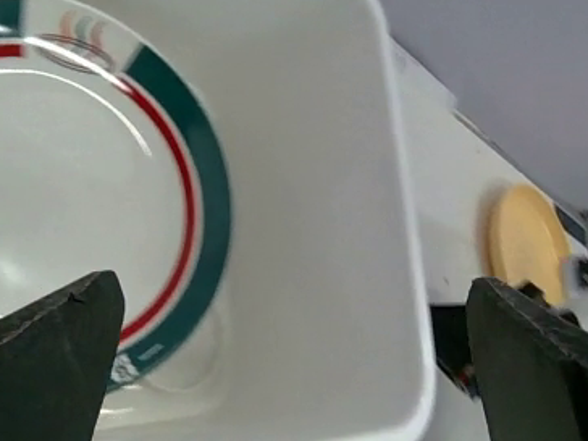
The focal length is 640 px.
Give the depth of the spot at pixel [556, 333] relative to the camera. (Unit: cm) 10.2 centimeters.
quick check: the spot at pixel [462, 414] or the spot at pixel [117, 191] closer to cam? The spot at pixel [117, 191].
which is nearer, the spot at pixel [373, 294] or the spot at pixel [457, 291] The spot at pixel [373, 294].
Which is closer to where the photo was taken from, the spot at pixel [254, 241] or the spot at pixel [120, 268]? The spot at pixel [120, 268].
How far is the spot at pixel [462, 414] to the spot at pixel [457, 291]? (Unit: cm) 12.8 centimeters.
How much is the distance from the spot at pixel [120, 268] to the spot at pixel [373, 294]? (Unit: cm) 13.7 centimeters.
